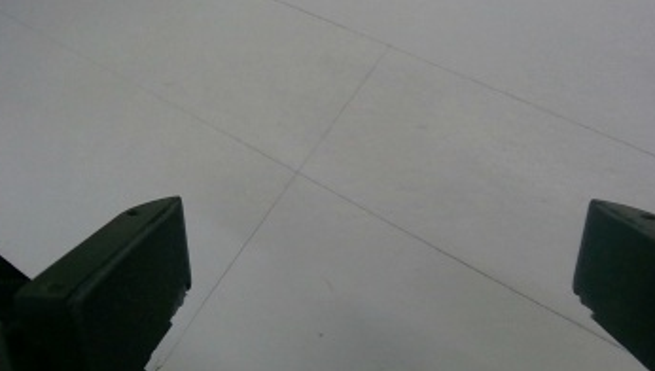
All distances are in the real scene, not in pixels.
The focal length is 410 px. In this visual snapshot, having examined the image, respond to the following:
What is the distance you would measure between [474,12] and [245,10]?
13.8 cm

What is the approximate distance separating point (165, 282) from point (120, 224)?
0.014m

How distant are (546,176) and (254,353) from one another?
0.156 m

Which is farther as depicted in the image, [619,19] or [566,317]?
[619,19]

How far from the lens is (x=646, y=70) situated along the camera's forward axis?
210 mm

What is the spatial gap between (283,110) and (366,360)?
5.17 inches

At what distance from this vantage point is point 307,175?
8.10 inches

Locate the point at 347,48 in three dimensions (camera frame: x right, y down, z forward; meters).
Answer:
(0.012, -0.079, 0.237)

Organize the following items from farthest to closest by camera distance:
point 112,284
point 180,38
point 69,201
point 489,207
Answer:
1. point 180,38
2. point 69,201
3. point 489,207
4. point 112,284

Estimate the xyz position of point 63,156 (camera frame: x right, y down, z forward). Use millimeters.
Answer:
(-141, -16, 224)

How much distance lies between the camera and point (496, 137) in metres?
0.204

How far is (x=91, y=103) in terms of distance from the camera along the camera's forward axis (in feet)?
0.779

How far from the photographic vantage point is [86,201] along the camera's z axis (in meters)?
0.212

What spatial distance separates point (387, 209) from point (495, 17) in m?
0.134

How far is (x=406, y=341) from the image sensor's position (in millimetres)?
169

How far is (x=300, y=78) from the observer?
0.231 m

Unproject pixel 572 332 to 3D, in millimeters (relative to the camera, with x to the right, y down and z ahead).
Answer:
(101, 60, 164)

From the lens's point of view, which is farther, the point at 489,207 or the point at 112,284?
the point at 489,207

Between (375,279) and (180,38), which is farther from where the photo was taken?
(180,38)

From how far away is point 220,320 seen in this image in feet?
0.593

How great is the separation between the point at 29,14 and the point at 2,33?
0.065ft

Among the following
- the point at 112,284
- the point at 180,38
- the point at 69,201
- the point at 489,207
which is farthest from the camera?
the point at 180,38

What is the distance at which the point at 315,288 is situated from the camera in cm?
18.2
